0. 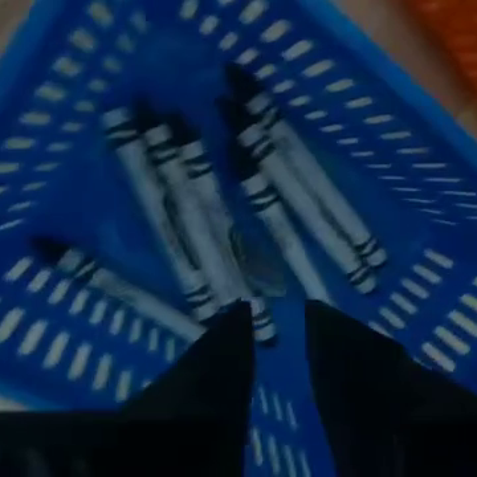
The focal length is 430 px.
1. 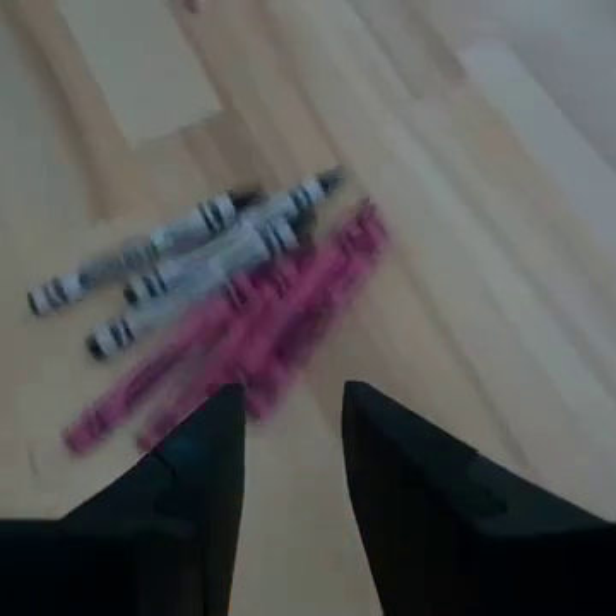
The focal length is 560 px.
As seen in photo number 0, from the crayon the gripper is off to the right.
